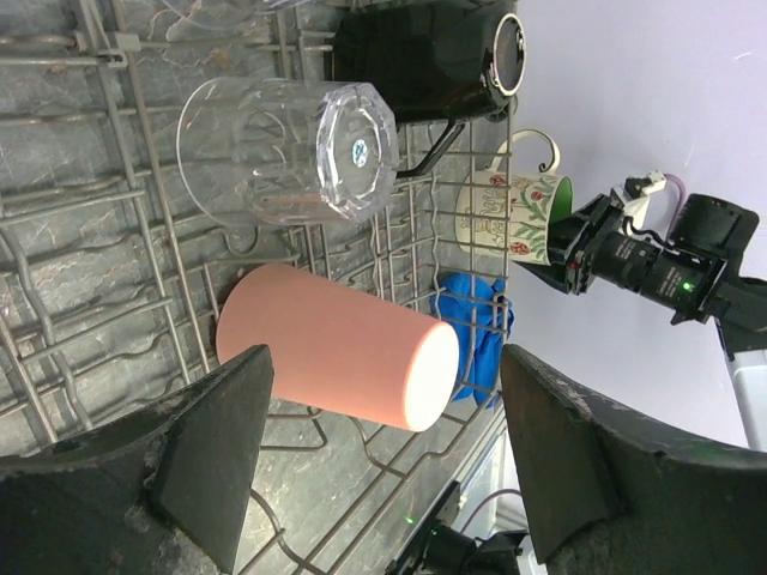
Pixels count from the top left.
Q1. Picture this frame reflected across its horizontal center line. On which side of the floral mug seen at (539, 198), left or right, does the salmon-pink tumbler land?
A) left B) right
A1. A) left

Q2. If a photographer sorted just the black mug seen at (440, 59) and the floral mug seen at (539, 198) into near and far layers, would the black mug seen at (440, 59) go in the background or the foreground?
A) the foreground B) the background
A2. A) the foreground

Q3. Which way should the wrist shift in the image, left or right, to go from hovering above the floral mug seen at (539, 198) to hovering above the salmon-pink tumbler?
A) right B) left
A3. B) left

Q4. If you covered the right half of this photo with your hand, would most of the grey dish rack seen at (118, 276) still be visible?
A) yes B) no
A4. A) yes

